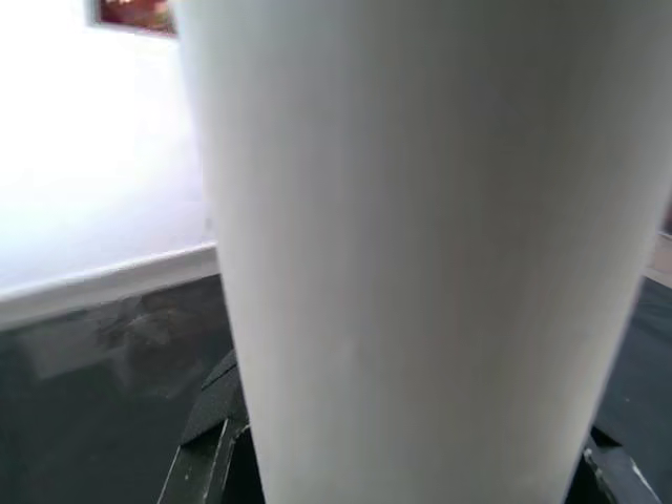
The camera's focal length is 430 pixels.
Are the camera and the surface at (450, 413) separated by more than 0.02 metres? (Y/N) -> Y
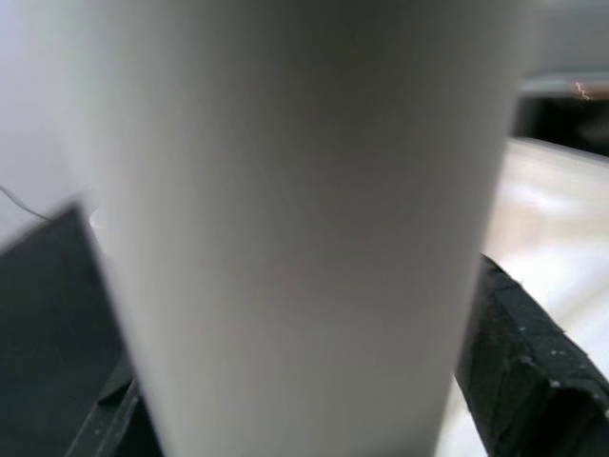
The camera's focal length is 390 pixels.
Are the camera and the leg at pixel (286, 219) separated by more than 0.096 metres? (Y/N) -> N
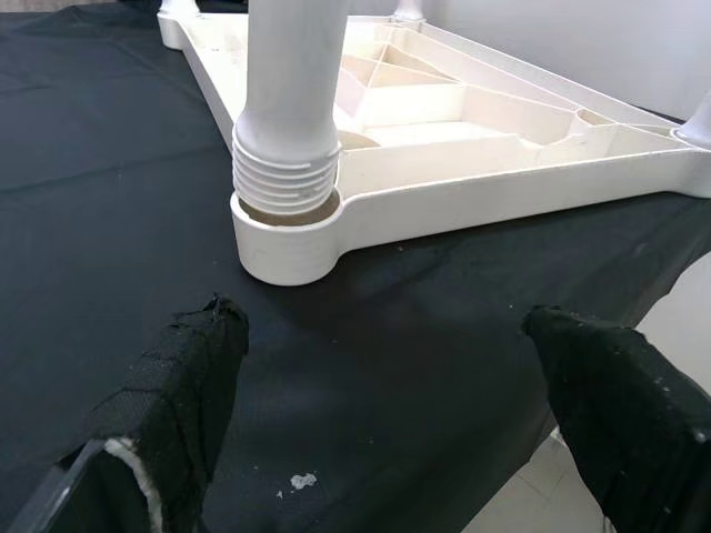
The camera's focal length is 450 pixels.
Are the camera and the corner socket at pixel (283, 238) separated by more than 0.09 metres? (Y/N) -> Y
